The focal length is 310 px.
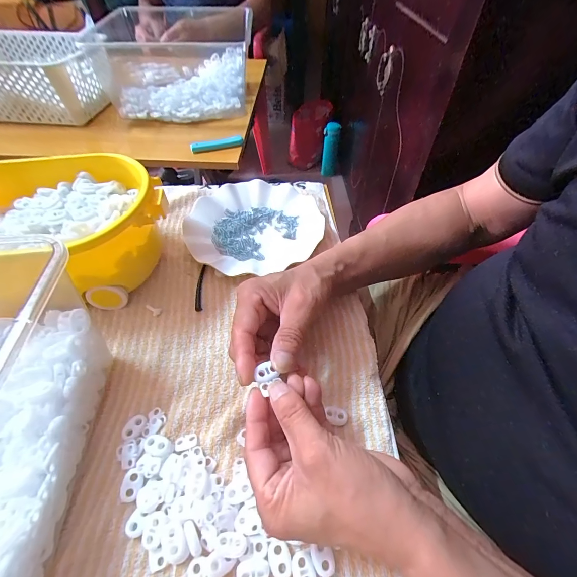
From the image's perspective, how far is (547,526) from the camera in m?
0.260

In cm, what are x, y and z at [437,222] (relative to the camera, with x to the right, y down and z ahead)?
(17.4, -7.7, 36.1)

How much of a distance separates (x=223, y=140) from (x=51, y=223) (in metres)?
0.360

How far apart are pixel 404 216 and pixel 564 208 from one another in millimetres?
158

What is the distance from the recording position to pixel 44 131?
0.622 metres

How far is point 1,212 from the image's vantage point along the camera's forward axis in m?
0.368

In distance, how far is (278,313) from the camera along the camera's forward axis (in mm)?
272

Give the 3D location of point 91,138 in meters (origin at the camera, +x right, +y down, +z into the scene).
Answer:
(-0.390, -0.296, 0.609)

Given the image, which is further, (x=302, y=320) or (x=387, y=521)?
(x=302, y=320)

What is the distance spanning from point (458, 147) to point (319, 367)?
1.585ft

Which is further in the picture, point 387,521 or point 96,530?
point 96,530

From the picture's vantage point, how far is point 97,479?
25.0cm

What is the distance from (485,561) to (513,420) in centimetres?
19.1

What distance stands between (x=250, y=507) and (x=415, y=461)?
19.4 centimetres

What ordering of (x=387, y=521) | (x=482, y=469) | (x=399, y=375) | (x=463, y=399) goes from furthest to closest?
(x=399, y=375) → (x=463, y=399) → (x=482, y=469) → (x=387, y=521)

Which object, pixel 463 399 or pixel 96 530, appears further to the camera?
pixel 463 399

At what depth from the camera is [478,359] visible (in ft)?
1.186

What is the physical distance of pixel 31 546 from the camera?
0.622 feet

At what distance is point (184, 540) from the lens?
21.7 cm

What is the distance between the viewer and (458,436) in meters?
0.335

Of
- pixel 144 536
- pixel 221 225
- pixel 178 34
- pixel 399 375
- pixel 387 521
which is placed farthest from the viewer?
pixel 178 34

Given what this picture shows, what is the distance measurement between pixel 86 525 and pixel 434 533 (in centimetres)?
24.4

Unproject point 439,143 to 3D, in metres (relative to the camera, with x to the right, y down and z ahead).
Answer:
(0.260, -0.249, 0.529)
